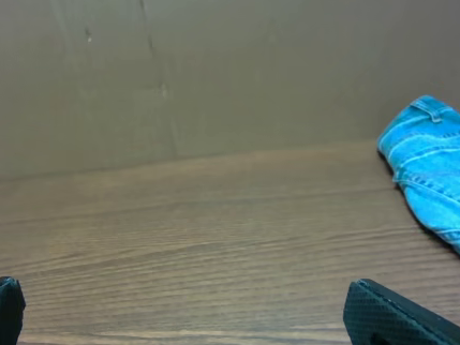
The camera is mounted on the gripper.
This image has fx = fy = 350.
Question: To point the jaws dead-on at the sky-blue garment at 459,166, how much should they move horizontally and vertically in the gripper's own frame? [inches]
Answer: Move 12.6 in right and 3.6 in down.

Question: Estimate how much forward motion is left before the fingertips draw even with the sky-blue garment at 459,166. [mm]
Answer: Around 297 mm to go.

